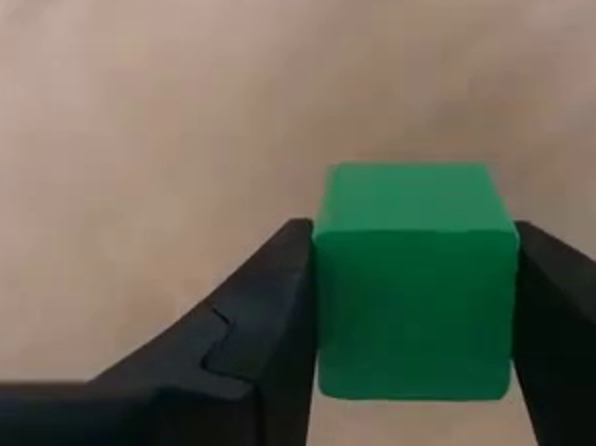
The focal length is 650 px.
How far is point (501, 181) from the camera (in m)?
0.148
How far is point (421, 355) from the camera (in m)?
0.096
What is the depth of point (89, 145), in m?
0.144
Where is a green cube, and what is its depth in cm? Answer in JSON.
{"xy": [413, 231], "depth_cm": 9.0}
